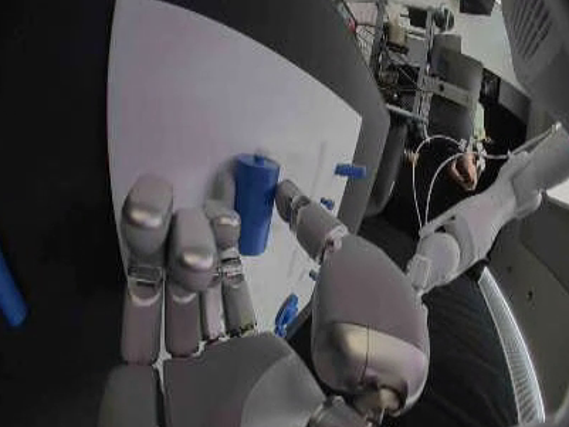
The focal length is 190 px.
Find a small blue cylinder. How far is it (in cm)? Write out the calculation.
Pixel: (257, 203)
Endpoints: (234, 205), (273, 205)
Span in the image = 273 - 234 = 39 px
Actual span: about 3.0 cm
Distance = focal length * actual span / span in the image = 190 * 3.0 / 39 = 14.6 cm
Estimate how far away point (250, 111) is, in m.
0.135
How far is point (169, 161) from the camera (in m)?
0.106
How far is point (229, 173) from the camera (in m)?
0.143
